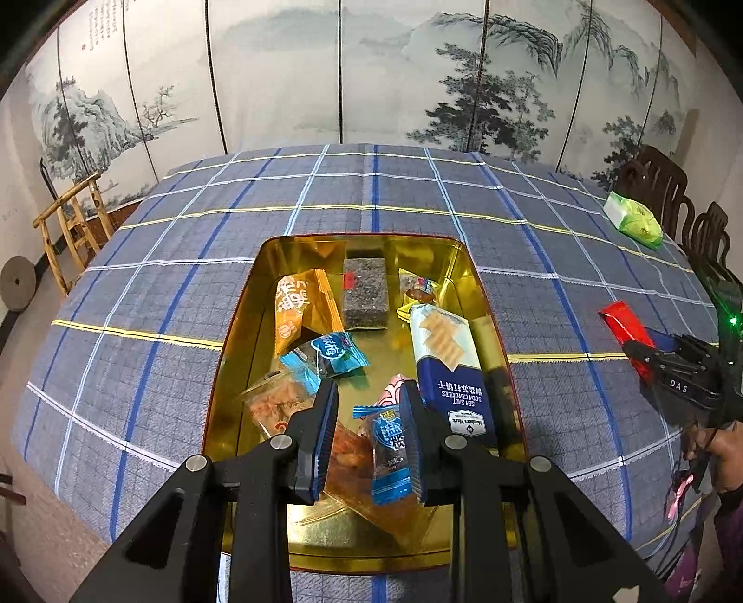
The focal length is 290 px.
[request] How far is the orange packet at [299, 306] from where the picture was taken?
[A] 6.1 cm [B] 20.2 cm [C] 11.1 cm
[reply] B
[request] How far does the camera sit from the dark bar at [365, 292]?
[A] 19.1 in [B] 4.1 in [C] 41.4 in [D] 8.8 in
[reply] D
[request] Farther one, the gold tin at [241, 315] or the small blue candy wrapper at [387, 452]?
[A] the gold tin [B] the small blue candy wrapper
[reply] A
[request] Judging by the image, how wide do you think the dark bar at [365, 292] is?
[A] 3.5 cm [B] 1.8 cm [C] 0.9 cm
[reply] A
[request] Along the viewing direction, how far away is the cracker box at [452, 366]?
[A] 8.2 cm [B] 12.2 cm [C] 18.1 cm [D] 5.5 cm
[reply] C
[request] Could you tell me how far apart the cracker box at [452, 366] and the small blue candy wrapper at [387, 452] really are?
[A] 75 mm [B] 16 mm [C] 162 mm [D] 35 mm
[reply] A
